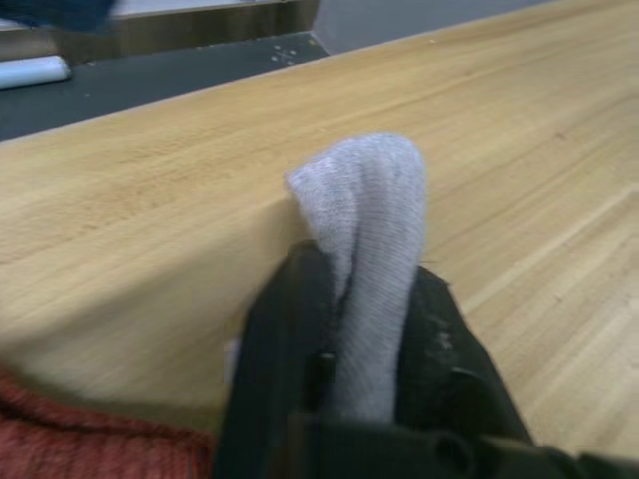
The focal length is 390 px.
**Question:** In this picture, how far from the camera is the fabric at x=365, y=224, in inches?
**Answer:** roughly 3.2 in

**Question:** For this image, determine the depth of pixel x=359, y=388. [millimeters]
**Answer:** roughly 68 mm

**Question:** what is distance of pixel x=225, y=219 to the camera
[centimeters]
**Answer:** roughly 12.5 cm

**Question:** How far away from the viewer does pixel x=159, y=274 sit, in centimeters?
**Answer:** roughly 11.4 cm

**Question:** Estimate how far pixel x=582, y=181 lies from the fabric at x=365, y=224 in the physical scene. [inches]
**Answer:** roughly 4.8 in

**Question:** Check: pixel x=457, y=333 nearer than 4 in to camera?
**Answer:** yes

